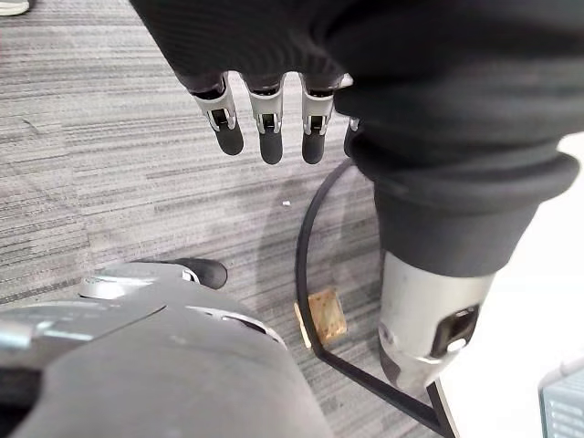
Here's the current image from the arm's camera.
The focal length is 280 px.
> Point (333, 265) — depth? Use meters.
0.740 meters
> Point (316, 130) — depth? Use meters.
0.179 meters
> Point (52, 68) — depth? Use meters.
0.562 meters
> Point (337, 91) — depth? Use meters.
0.072 meters
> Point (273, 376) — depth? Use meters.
0.109 meters
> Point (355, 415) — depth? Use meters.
0.707 meters
